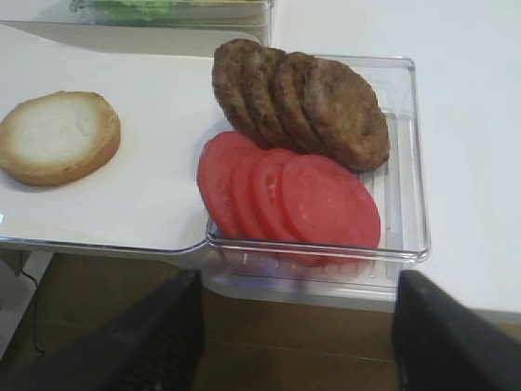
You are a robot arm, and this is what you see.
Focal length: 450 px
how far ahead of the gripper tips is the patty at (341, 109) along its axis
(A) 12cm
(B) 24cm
B
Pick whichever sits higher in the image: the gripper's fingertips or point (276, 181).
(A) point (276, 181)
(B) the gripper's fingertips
A
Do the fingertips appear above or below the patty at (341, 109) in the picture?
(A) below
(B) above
A
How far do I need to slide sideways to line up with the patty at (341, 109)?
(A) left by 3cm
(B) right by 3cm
B
